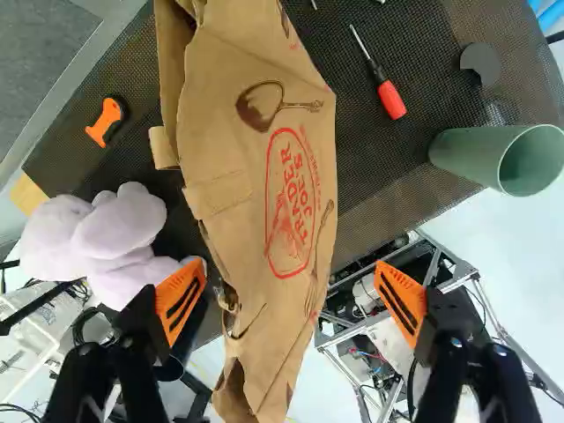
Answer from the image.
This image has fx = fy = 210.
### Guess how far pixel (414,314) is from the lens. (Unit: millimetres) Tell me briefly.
The distance from the camera to pixel (414,314) is 122mm.

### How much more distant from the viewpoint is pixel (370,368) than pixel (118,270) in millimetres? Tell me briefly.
The depth of pixel (370,368) exceeds that of pixel (118,270) by 459mm.

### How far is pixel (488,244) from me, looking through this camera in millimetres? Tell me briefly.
Seen from the camera, pixel (488,244) lies at a depth of 1174mm.

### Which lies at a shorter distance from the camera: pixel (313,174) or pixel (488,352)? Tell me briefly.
In the comparison between pixel (313,174) and pixel (488,352), the closer to the camera is pixel (488,352).

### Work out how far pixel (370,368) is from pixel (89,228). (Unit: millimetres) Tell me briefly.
The estimated distance from pixel (89,228) to pixel (370,368) is 1006mm.

